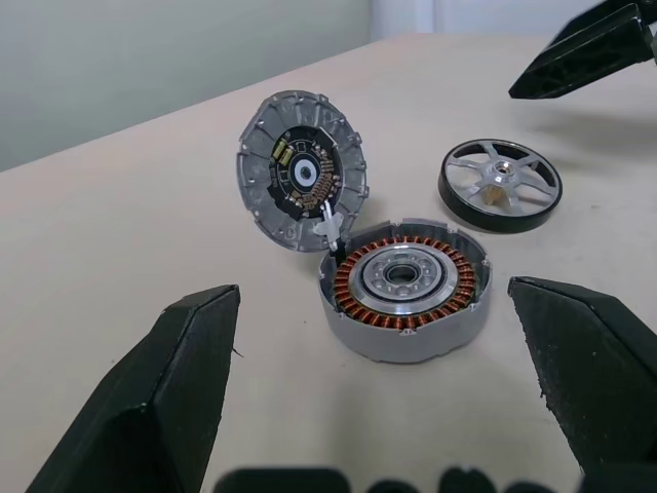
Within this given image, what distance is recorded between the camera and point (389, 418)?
0.16 m

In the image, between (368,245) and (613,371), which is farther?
(368,245)

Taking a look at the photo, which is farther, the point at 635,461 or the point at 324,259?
the point at 324,259

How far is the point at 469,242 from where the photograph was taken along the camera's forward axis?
7.93 inches

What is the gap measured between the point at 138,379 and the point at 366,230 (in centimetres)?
17.0

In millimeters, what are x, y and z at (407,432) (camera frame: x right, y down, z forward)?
(29, 69, 154)

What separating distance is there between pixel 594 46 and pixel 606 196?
0.290 feet

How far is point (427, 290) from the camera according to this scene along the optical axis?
0.18 m

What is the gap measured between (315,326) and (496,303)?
0.295 ft

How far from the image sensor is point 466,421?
154mm

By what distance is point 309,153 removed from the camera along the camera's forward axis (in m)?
0.21

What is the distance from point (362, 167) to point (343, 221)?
31mm

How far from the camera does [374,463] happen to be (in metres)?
0.15

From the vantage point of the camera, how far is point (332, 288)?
0.20 meters

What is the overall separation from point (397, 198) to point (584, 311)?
0.693 feet

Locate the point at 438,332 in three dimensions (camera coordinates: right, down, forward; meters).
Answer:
(0.046, 0.034, 0.171)

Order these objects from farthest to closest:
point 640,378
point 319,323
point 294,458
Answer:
point 319,323 > point 294,458 > point 640,378

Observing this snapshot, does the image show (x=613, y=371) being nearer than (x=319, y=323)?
Yes

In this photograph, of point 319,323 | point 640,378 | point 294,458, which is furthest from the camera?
point 319,323

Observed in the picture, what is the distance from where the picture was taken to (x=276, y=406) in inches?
6.74

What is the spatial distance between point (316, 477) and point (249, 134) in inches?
6.38

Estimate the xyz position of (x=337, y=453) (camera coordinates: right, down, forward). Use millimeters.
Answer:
(3, 75, 151)

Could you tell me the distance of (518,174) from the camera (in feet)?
0.84
